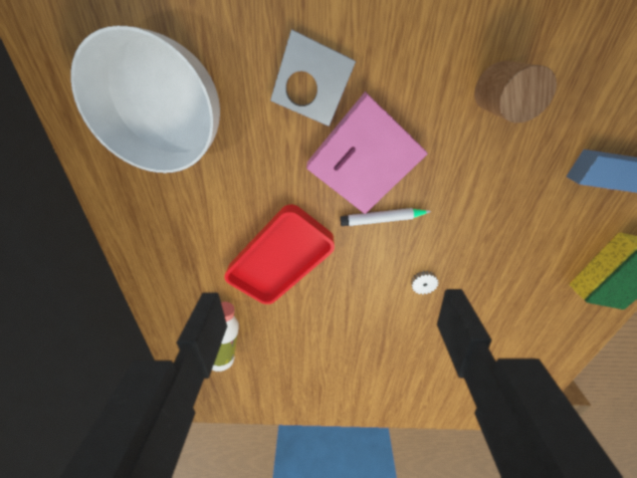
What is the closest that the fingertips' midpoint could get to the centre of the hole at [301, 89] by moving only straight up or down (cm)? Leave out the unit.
7.1
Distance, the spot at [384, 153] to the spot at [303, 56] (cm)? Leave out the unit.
12.7
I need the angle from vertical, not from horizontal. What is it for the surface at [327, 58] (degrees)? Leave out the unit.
90
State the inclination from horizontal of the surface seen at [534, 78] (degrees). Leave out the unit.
0
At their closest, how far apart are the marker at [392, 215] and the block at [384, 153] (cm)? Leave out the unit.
0.8
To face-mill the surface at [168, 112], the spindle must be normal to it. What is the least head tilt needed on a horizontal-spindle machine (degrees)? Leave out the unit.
90
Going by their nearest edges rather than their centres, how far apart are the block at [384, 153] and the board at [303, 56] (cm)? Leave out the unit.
0.8
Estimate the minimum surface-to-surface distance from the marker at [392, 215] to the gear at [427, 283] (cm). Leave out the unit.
10.2
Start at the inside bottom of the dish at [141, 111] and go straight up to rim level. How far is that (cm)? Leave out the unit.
4.3
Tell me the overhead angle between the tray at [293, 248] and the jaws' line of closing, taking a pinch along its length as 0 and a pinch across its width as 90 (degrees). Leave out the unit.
46
